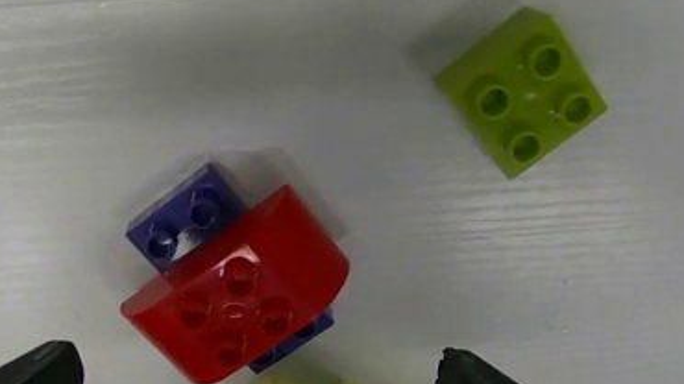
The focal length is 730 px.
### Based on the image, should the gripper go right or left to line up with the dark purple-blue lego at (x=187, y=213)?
left

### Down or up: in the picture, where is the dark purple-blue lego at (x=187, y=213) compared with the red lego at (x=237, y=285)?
up

